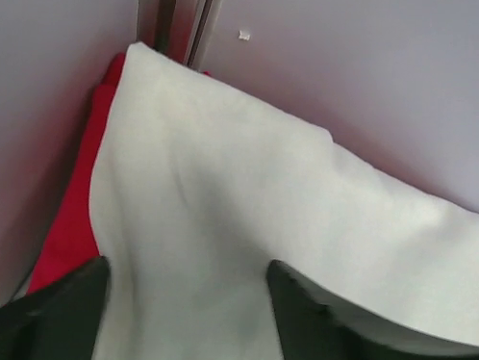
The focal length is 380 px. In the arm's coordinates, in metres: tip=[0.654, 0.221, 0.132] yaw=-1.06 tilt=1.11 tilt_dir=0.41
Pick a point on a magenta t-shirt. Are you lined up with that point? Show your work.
Magenta t-shirt: pixel (76, 211)
Going straight down, the gripper lands at: (187, 271)
Gap right in the image ≈ -0.050 m
Gap up in the image ≈ 0.034 m
Image right, in the arm's axes = (cos(yaw), sin(yaw)) = (cos(-1.06), sin(-1.06)) = (0.489, -0.872)
Image up, in the arm's axes = (-sin(yaw), cos(yaw)) = (0.872, 0.489)
Move = gap right * image right + gap up * image up = -0.050 * (0.489, -0.872) + 0.034 * (0.872, 0.489) = (0.005, 0.060) m
New position = tip + move = (0.654, 0.221) + (0.005, 0.060) = (0.659, 0.281) m
Distance to move = sqrt(0.005^2 + 0.060^2) = 0.060 m
Lined up (within 0.02 m)? 0.060 >= 0.02, so no
